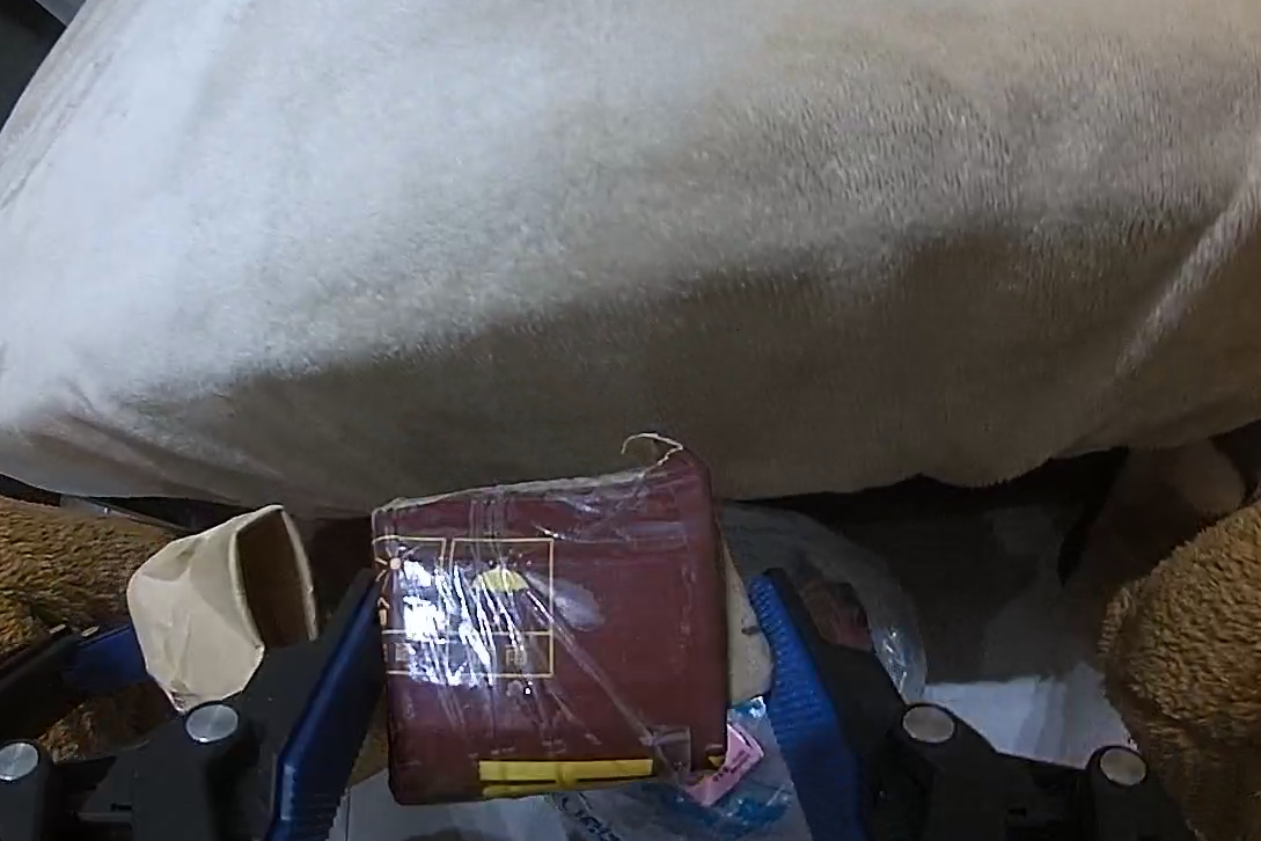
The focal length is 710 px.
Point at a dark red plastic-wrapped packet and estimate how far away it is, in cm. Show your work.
Pixel: (551, 623)
Edges: (383, 637), (724, 609)
Apparent span = sqrt((724 - 383)**2 + (637 - 609)**2) = 342 px
True span ~ 5.1 cm
Distance = focal length * true span / apparent span = 710 * 5.1 / 342 = 10.6 cm
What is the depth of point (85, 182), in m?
0.269
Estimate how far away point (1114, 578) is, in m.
0.290
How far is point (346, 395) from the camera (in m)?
0.210
